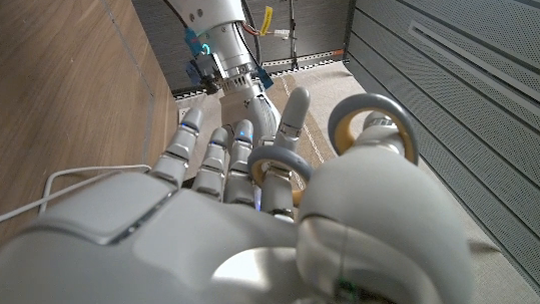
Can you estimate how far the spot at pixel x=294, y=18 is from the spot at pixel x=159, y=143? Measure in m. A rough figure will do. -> Best guess: 1.9 m.
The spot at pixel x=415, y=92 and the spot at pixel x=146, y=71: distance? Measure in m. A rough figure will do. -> Best guess: 1.7 m.
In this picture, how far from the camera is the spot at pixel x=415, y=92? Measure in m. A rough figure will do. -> 1.6 m, roughly.
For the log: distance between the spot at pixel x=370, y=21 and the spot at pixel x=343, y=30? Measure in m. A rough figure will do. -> Roughly 0.3 m in a straight line.
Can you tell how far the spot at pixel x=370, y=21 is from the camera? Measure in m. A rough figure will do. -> Depth: 2.0 m.
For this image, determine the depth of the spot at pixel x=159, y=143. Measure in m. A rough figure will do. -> Roughly 0.6 m from the viewpoint.
